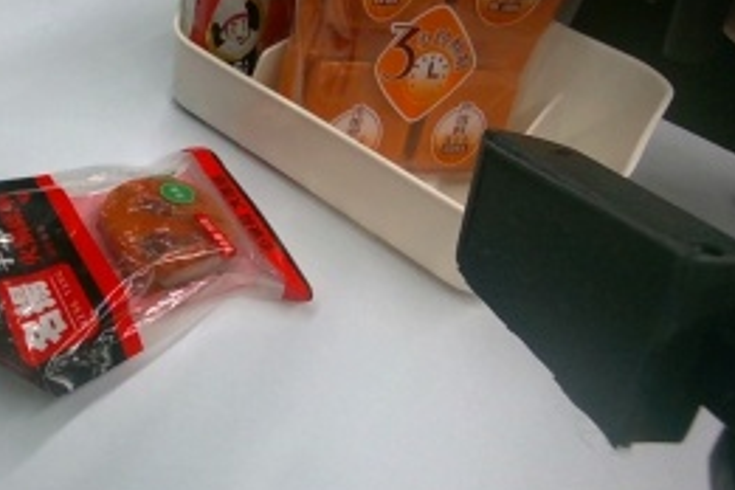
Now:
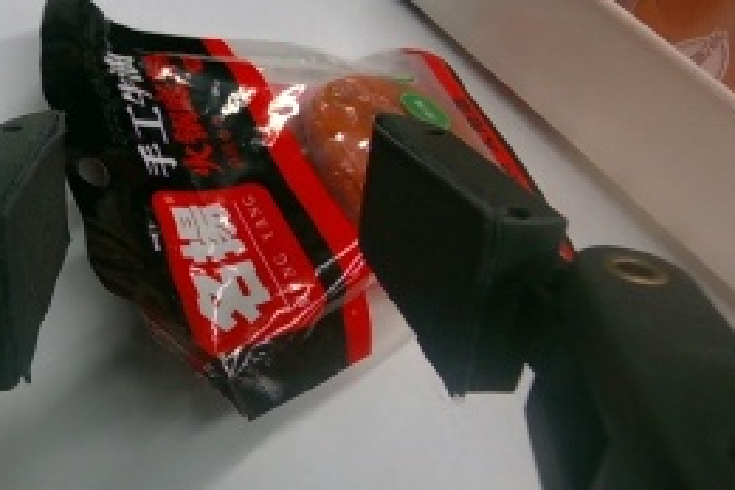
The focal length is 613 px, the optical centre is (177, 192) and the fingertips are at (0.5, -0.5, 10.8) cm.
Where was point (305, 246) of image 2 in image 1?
[88, 294]
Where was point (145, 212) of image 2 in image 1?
out of view
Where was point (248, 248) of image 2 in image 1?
[56, 302]
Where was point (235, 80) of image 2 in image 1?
[50, 201]
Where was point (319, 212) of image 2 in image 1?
[99, 272]
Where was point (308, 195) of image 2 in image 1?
[94, 264]
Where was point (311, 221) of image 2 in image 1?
[93, 278]
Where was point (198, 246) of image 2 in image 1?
[26, 306]
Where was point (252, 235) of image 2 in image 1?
[59, 293]
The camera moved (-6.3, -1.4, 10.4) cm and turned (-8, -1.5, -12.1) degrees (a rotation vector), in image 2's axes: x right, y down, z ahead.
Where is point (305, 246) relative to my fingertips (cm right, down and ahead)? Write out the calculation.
In image 1: (88, 294)
Lens distortion: small
Without the rotation = (88, 294) rotated by (8, 1.5, 12.1) degrees = (95, 189)
Shift in x = 95 − 305 = -210 px
Pixels from centre = 95 − 177 = -82 px
Depth = (focal length × move right − pixels from centre × move ahead) / shift = (613 × (-6.3) − (-82) × 10.4) / (-210) = (-3861.9 − (-852.8)) / (-210) = -3009.1 / (-210) = 14.3 cm
Right of the camera = (x − centre x) × depth / focal length = (305 − 177) × 14.3 / 613 = 3.0 cm
Down from the camera = (y − centre y) × depth / focal length = (246 − 192) × 14.3 / 613 = 1.3 cm
From the fingertips = (right, down, depth) − fingertips = (3.0, 1.3, 14.3) − (0.5, -0.5, 10.8) = (2.5, 1.8, 3.5) cm
Is that point where the fingertips would close? no
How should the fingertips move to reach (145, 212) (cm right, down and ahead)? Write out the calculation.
In image 1: out of view, so can't triangulate
Estimated depth ≈ 14.1 cm
Right of the camera = (x − centre x) × depth / focal length = (145 − 177) × 14.1 / 613 = -0.7 cm
Down from the camera = (y − centre y) × depth / focal length = (212 − 192) × 14.1 / 613 = 0.5 cm
From the fingertips = (right, down, depth) − fingertips = (-0.7, 0.5, 14.1) − (0.5, -0.5, 10.8) = (-1.2, 1.0, 3.3) cm
Is that point where the fingertips would close? no
